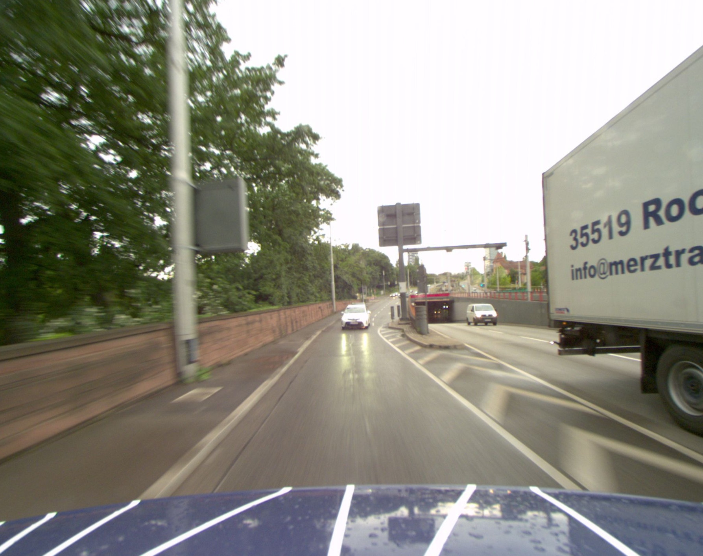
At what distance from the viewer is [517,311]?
102 feet

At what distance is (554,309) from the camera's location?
6.81 meters

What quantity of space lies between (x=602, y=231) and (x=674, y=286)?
1.46 m

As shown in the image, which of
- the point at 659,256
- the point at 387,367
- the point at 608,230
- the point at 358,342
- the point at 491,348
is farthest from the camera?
the point at 358,342

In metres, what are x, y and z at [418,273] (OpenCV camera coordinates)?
(3.70, -0.23, 20.12)

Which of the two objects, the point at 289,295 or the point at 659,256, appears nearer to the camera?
the point at 659,256

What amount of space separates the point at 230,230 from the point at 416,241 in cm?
1993

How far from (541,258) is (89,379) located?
311 inches

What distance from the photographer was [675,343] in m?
3.96

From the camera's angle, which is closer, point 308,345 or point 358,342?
point 308,345

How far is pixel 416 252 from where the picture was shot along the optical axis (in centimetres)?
2526

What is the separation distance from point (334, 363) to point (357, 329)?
12579 millimetres

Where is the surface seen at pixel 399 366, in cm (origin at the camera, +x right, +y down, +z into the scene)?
(125, 235, 939)

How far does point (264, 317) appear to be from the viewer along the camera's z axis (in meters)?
14.2

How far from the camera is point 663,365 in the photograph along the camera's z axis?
4274mm

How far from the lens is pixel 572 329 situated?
6.41 meters

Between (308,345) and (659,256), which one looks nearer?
(659,256)

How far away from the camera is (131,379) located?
5.46 m

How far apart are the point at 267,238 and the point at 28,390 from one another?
25.3 metres

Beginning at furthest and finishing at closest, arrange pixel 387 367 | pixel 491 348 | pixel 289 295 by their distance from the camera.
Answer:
pixel 289 295 > pixel 491 348 > pixel 387 367

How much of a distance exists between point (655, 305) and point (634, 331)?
50cm

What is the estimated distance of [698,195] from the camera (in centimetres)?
371

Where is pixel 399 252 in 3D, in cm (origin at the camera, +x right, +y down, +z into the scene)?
(328, -168, 2533)
